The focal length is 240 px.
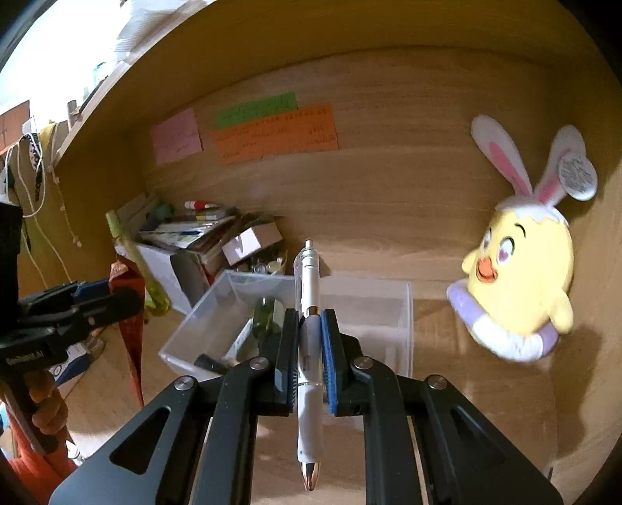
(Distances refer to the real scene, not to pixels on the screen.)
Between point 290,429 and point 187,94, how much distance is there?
1.576 feet

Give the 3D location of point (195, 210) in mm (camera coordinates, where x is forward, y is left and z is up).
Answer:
(428, 217, 94)

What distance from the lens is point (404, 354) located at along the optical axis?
203 millimetres

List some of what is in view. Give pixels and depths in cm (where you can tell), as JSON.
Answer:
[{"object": "clear plastic bin", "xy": [243, 299]}, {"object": "white pen", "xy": [308, 349], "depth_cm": 10.6}, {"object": "green bottle", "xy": [266, 317], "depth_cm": 29.6}]

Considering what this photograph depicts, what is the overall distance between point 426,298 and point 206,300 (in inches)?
12.46

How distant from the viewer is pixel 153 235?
370 millimetres

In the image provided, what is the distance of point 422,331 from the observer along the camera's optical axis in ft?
0.925

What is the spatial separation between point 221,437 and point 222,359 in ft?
0.924

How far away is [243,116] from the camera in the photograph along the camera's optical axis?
12.30 inches

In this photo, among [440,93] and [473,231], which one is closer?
[440,93]

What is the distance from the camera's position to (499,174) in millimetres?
225

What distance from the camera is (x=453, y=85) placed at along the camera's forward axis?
190 millimetres

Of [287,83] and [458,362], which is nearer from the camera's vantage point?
[458,362]

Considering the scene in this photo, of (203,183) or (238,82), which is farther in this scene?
(203,183)

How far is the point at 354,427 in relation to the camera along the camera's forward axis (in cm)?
19.7

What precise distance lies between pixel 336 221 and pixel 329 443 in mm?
299

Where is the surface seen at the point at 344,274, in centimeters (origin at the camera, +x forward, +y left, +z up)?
(41.0, -6.6, -2.8)

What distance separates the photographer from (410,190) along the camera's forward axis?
0.294m
